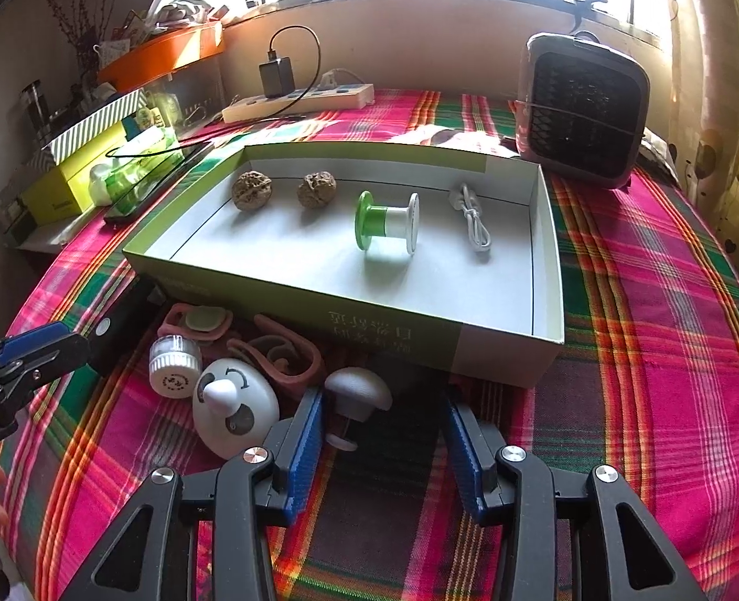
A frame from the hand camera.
Find a panda-faced white gadget and give the pixel.

x=234, y=411

At which pixel can you see a shallow cardboard tray, and how far away, in cm?

x=499, y=351, 10.9 cm

Give me the depth of the small white cap near x=173, y=367. Measure in cm.

about 11.8 cm

Pick the farther one: point x=580, y=193 or point x=371, y=41.

point x=371, y=41

Which one's nearer, point x=334, y=453 or point x=503, y=520?

point x=503, y=520

